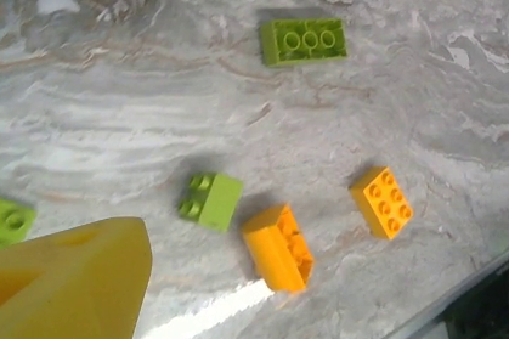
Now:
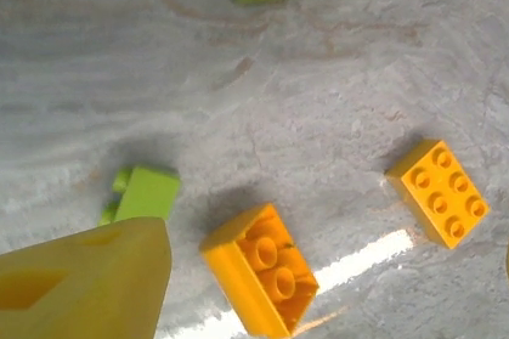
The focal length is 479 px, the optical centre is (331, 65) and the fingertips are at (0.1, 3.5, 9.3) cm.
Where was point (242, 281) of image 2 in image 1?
[277, 252]
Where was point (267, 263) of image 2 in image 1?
[288, 242]
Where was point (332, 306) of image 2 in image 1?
[313, 279]
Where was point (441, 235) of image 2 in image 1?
[385, 230]
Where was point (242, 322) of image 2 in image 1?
[266, 283]
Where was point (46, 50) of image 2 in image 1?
[143, 89]
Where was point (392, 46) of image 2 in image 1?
[355, 102]
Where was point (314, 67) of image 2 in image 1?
[308, 113]
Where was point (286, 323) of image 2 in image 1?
[303, 280]
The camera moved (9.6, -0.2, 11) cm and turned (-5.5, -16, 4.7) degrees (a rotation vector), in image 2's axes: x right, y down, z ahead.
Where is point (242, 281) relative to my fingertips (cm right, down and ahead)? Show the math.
In image 1: (277, 252)
Lens distortion: small
With the camera's turn undone = (277, 252) rotated by (5.5, 16, -4.7) degrees = (425, 201)
Parallax in x = 425 - 242 = 183 px
Pixels from centre = 425 - 331 = 94 px
Depth = (focal length · move right - pixels from centre · move ahead) / parallax = (479 · 9.6 - 94 · 11) / 183 = (4598.4 - 1034) / 183 = 3564.4 / 183 = 19.5 cm
Right of the camera = (x - centre x) · depth / focal length = (242 - 331) · 19.5 / 479 = -3.6 cm
Down from the camera = (y - centre y) · depth / focal length = (281 - 65) · 19.5 / 479 = 8.8 cm
Offset = (right, down, depth) - fingertips = (-3.6, 8.8, 19.5) - (0.1, 3.5, 9.3) = (-3.7, 5.3, 10.2) cm
Would closing now pinch that exact spot? no
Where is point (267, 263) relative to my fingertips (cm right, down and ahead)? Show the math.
In image 1: (288, 242)
Lens distortion: small
With the camera's turn undone = (288, 242) rotated by (5.5, 16, -4.7) degrees = (435, 191)
Parallax in x = 435 - 267 = 168 px
Pixels from centre = 435 - 331 = 104 px
Depth = (focal length · move right - pixels from centre · move ahead) / parallax = (479 · 9.6 - 104 · 11) / 168 = (4598.4 - 1144) / 168 = 3454.4 / 168 = 20.6 cm
Right of the camera = (x - centre x) · depth / focal length = (267 - 331) · 20.6 / 479 = -2.8 cm
Down from the camera = (y - centre y) · depth / focal length = (263 - 65) · 20.6 / 479 = 8.5 cm
Offset = (right, down, depth) - fingertips = (-2.8, 8.5, 20.6) - (0.1, 3.5, 9.3) = (-2.9, 5.0, 11.3) cm
Would closing now pinch that exact spot? no
